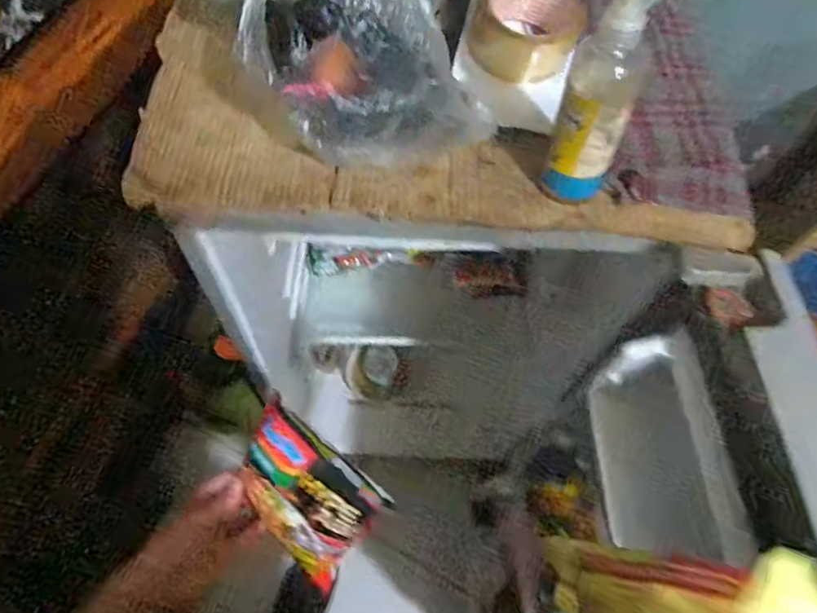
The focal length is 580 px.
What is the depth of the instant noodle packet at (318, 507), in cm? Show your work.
Opposite edges: (265, 404), (389, 509)
Real size ≈ 13.5 cm
Size in pixels = √((389 − 265)² + (509 − 404)²) = 162 px
Depth = focal length × real size ÷ size in pixels = 580 × 13.5 ÷ 162 = 48.3 cm
